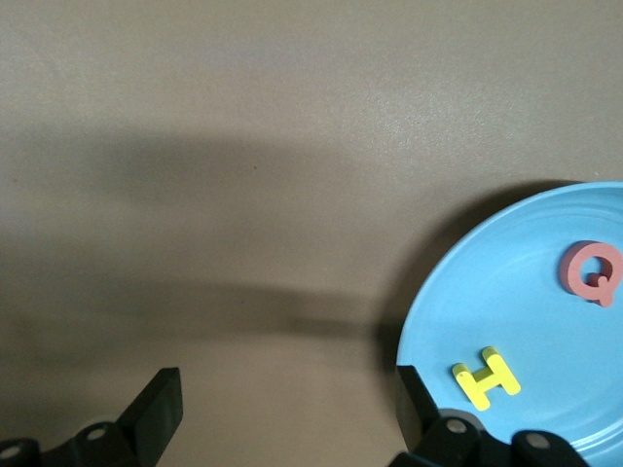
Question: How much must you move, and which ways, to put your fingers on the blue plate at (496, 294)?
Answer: 4.6 inches to the right, 0.8 inches up, 2.0 inches forward

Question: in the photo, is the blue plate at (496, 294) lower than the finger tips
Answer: no

